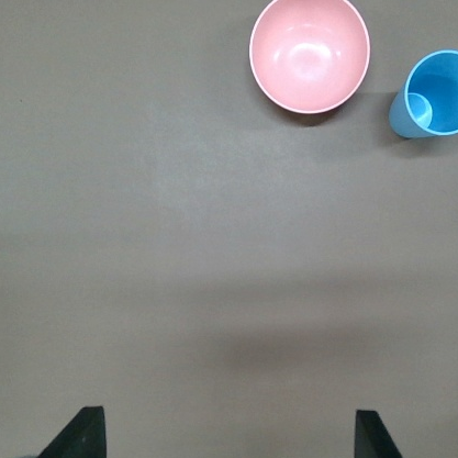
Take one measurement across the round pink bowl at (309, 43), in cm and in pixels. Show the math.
Real span ≈ 13.6 cm
Edges: (249, 56), (369, 56)
Apparent span = 369 − 249 = 120 px
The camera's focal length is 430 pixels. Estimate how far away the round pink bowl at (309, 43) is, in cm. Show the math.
Depth = focal length × real span ÷ apparent span = 430 × 13.6 ÷ 120 = 48.7 cm
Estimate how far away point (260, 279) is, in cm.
56.3
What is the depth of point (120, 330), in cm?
57.3
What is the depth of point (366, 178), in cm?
54.6
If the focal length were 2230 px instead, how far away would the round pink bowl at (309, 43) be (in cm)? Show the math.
Depth = focal length × real span ÷ apparent span = 2230 × 13.6 ÷ 120 = 252.7 cm
